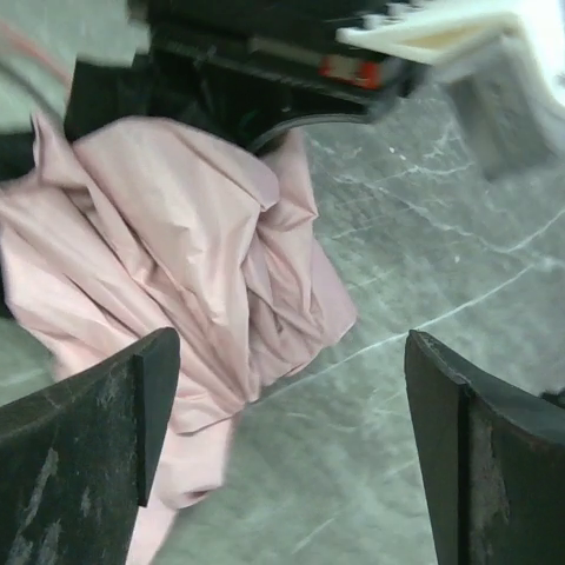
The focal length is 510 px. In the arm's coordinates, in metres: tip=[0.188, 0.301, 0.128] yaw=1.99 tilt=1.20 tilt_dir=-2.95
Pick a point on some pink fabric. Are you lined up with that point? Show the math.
Pink fabric: pixel (153, 224)
Spot straight below the gripper: (197, 367)
Offset right in the image ≈ -0.027 m
Offset up in the image ≈ 0.054 m
Image right, in the arm's axes = (cos(yaw), sin(yaw)) = (cos(1.99), sin(1.99)) = (-0.407, 0.913)
Image up, in the arm's axes = (-sin(yaw), cos(yaw)) = (-0.913, -0.407)
Move = offset right × image right + offset up × image up = -0.027 × (-0.407, 0.913) + 0.054 × (-0.913, -0.407) = (-0.038, -0.047) m
Goal = tip + move = (0.188, 0.301) + (-0.038, -0.047) = (0.150, 0.254) m
Length of the move = √((-0.038)² + (-0.047)²) = 0.060 m
Lined up (within 0.02 m)? 0.060 ≥ 0.02, so no
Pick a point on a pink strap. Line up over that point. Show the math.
Pink strap: pixel (8, 35)
Spot straight below the gripper: (197, 367)
Offset right in the image ≈ -0.094 m
Offset up in the image ≈ 0.163 m
Image right, in the arm's axes = (cos(yaw), sin(yaw)) = (cos(1.99), sin(1.99)) = (-0.407, 0.913)
Image up, in the arm's axes = (-sin(yaw), cos(yaw)) = (-0.913, -0.407)
Move = offset right × image right + offset up × image up = -0.094 × (-0.407, 0.913) + 0.163 × (-0.913, -0.407) = (-0.111, -0.152) m
Goal = tip + move = (0.188, 0.301) + (-0.111, -0.152) = (0.077, 0.149) m
Length of the move = √((-0.111)² + (-0.152)²) = 0.188 m
Lined up already (within 0.02 m)? 0.188 ≥ 0.02, so no
